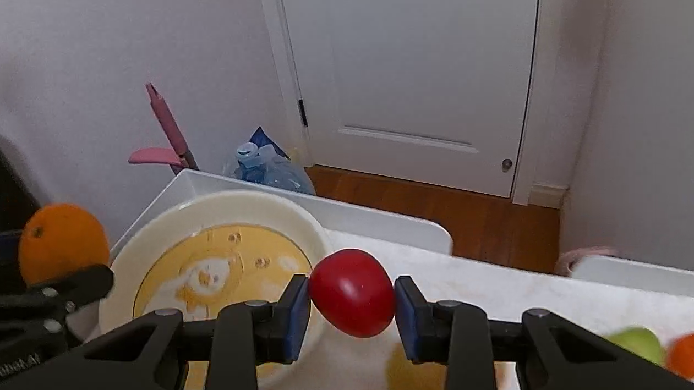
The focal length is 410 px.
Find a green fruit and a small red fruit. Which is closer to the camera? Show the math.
Green fruit: pixel (638, 340), depth ≈ 20.9 cm
Small red fruit: pixel (350, 287), depth ≈ 13.2 cm
Depths: 13.2 < 20.9
Closer: small red fruit
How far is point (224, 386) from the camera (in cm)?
6.3
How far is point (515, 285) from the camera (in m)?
0.306
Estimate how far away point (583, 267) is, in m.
0.285
